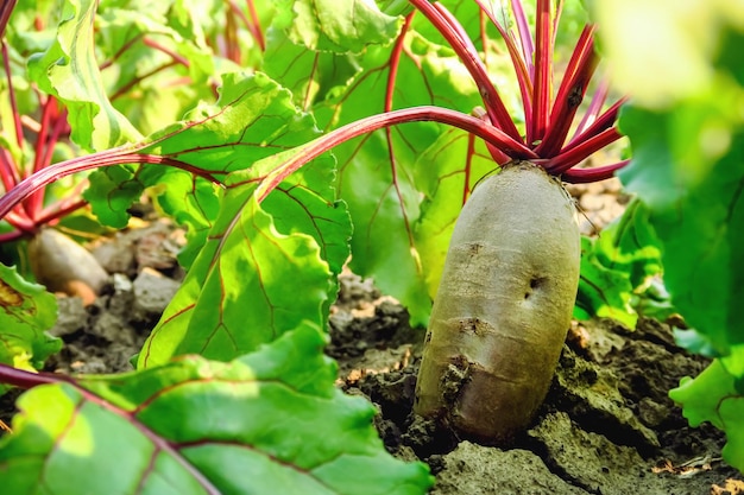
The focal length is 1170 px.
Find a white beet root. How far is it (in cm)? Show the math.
Pixel: (502, 306)
Opposite edges: (468, 437), (537, 166)
Span in pixels = √((537 − 468)² + (437 − 166)²) = 280 px
Actual span ≈ 13.8 cm
Distance from the camera = focal length × actual span / span in pixels = 1170 × 13.8 / 280 = 57.7 cm
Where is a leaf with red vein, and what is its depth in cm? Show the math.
Pixel: (257, 268)
Opposite edges: (150, 366), (333, 162)
Span in pixels = √((333 − 150)² + (366 − 162)²) = 274 px
Actual span ≈ 12.4 cm
Distance from the camera = focal length × actual span / span in pixels = 1170 × 12.4 / 274 = 52.9 cm
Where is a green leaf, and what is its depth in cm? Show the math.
Pixel: (395, 162)
Opposite edges: (383, 290), (409, 36)
Span in pixels = √((409 − 383)² + (290 − 36)²) = 255 px
Actual span ≈ 15.9 cm
Distance from the camera = focal length × actual span / span in pixels = 1170 × 15.9 / 255 = 73.0 cm
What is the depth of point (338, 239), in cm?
61.0
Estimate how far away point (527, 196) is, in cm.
58.6
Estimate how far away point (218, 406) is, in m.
0.45
